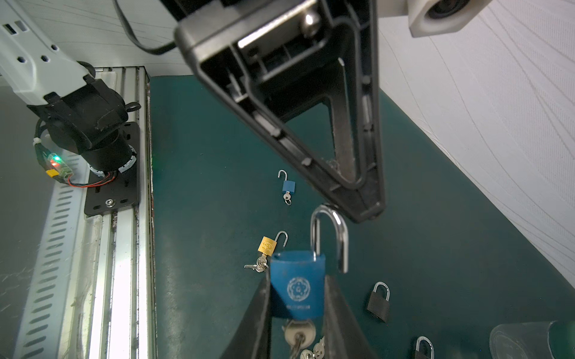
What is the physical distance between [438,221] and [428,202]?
0.151 feet

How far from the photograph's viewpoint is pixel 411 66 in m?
0.635

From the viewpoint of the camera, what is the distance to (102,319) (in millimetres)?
257

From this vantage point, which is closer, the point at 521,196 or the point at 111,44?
the point at 521,196

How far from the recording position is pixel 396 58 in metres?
0.674

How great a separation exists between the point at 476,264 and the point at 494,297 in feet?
0.179

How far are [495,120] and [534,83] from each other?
3.53 inches

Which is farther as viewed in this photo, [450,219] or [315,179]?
[450,219]

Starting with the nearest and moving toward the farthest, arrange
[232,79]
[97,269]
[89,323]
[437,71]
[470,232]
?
[232,79] < [89,323] < [97,269] < [470,232] < [437,71]

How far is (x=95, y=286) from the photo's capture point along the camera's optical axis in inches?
10.74

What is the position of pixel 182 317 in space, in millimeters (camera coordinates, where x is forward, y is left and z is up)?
(271, 156, -182)

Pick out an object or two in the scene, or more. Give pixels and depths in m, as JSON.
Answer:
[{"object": "small blue padlock", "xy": [288, 186], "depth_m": 0.409}, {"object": "key", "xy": [299, 336], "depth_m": 0.085}]

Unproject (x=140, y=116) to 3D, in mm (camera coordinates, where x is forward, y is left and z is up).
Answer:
(455, 357, 120)

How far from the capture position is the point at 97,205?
0.323m

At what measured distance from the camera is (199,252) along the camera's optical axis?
319mm

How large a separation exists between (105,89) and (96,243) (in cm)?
21.2

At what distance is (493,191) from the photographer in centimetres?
50.9

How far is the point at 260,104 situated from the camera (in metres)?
0.064
